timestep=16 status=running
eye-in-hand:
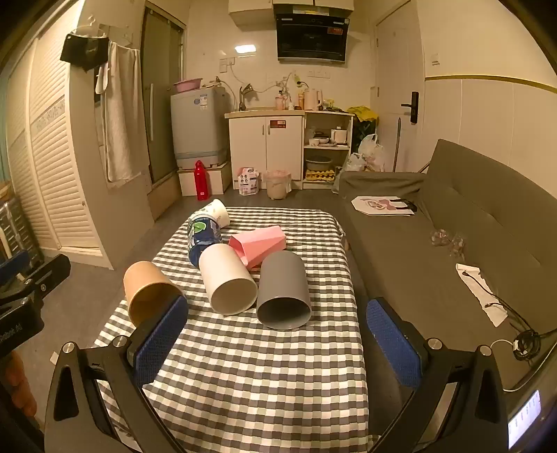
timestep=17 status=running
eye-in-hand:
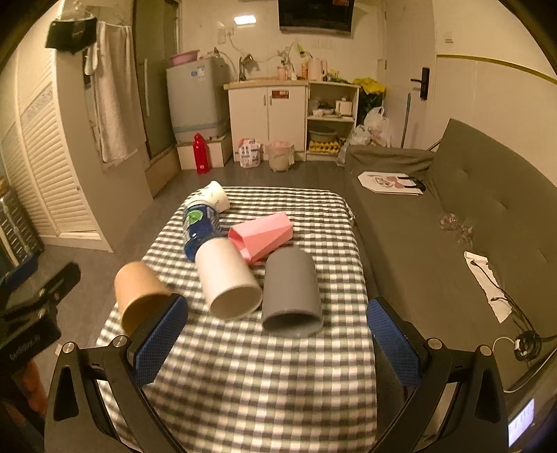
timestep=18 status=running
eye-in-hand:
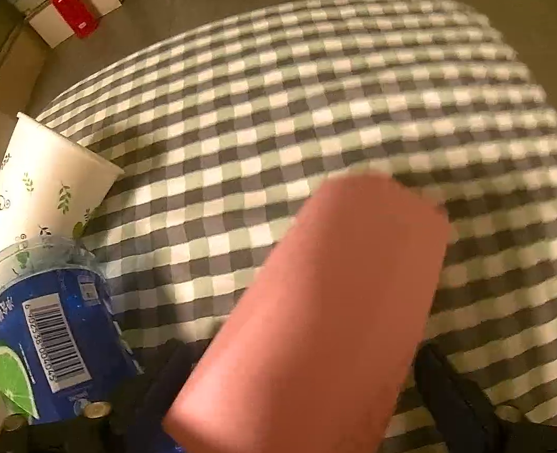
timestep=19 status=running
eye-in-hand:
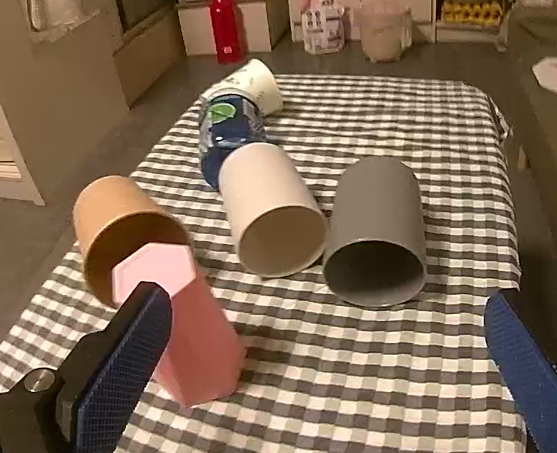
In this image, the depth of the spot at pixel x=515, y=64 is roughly 1015 mm.
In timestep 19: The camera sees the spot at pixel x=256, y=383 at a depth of 284 mm.
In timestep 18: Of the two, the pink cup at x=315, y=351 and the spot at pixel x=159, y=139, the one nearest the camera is the pink cup at x=315, y=351.
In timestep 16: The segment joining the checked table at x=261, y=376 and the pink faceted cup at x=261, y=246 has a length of 217 mm.
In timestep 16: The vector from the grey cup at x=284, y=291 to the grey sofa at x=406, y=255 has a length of 668 mm.
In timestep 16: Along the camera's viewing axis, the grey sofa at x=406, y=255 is 713 mm out.
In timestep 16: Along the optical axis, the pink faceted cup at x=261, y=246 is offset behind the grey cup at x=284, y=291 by 124 mm.
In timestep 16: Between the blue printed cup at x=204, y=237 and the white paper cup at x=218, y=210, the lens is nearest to the blue printed cup.
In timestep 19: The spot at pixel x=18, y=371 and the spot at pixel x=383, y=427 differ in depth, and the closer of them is the spot at pixel x=383, y=427.
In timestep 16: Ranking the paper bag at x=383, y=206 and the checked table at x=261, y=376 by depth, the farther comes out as the paper bag.
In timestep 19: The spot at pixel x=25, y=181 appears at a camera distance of 1298 mm.
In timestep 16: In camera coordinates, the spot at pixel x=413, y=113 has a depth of 1168 mm.
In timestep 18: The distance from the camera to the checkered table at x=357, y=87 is 160 mm.
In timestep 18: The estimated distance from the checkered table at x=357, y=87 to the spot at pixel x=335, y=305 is 126 mm.
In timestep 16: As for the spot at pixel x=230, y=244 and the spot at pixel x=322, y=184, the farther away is the spot at pixel x=322, y=184.
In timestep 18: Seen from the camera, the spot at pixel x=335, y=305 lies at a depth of 84 mm.
